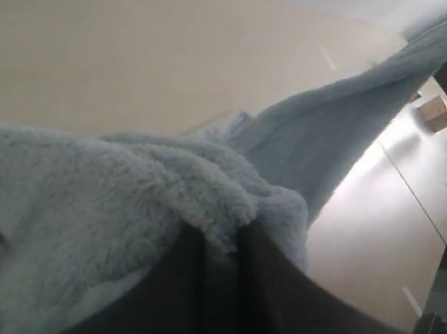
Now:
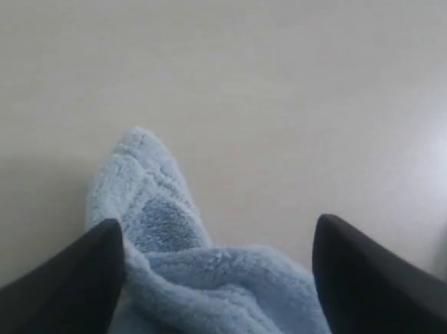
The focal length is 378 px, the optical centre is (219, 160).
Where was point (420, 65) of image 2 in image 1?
[186, 102]
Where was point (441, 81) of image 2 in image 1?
[201, 112]
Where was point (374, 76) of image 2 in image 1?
[154, 109]
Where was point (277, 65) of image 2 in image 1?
[83, 101]
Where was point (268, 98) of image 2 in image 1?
[77, 122]
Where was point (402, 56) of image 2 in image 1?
[174, 96]
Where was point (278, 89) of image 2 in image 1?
[84, 116]
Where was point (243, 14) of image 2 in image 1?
[54, 67]
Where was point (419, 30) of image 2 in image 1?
[185, 80]
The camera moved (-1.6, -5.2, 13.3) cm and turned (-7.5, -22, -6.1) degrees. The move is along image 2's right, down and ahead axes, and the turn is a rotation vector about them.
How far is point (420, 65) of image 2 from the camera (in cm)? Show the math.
Same point in image 1: (186, 102)
Lens distortion: small
With the camera's turn undone = (186, 102) rotated by (7.5, 22, 6.1) degrees = (346, 50)
Shift in x = 346 - 420 = -74 px
Pixels from centre = 346 - 219 = 127 px
Depth = (focal length × move right - pixels from centre × move ahead) / shift = (378 × (-1.6) - 127 × 13.3) / (-74) = (-604.8 - 1689.1) / (-74) = -2293.9 / (-74) = 31.0 cm
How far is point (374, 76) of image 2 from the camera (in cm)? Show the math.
Same point in image 1: (154, 109)
Lens distortion: small
With the camera's turn undone = (154, 109) rotated by (7.5, 22, 6.1) degrees = (310, 57)
Shift in x = 310 - 374 = -64 px
Pixels from centre = 310 - 219 = 91 px
Depth = (focal length × move right - pixels from centre × move ahead) / shift = (378 × (-1.6) - 91 × 13.3) / (-64) = (-604.8 - 1210.3) / (-64) = -1815.1 / (-64) = 28.4 cm
